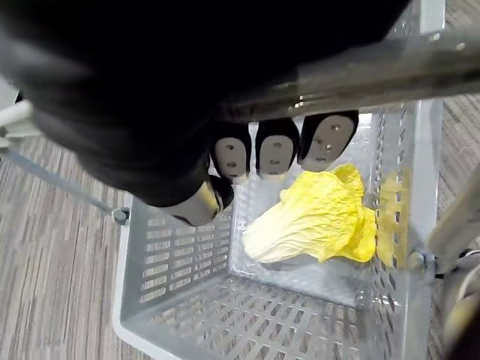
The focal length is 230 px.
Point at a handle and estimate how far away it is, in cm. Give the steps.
Position in the image: (360, 72)
Edges: (346, 52), (353, 109)
Size in the image = sqrt((353 - 346)**2 + (109 - 52)**2) = 57 px
Real size ~ 1.4 cm
Distance from the camera = focal length * real size / size in the image = 230 * 1.4 / 57 = 5.6 cm
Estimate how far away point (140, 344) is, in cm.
23.6
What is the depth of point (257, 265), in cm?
35.5
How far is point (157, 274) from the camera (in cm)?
27.1
